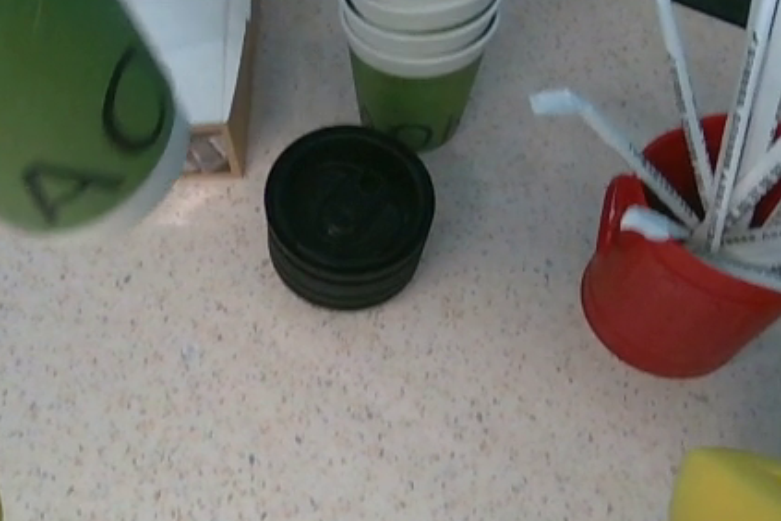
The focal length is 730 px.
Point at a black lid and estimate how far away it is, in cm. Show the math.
Pixel: (349, 191)
Edge pixels: (349, 126), (349, 307)
Span in the image = 307 - 126 = 181 px
Actual span ≈ 10.0 cm
Depth = focal length · actual span / span in the image = 730 · 10.0 / 181 = 40.3 cm
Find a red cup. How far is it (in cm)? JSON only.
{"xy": [671, 315], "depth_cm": 34.3}
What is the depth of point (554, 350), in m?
0.406
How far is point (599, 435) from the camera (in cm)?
38.0
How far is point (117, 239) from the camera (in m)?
0.460
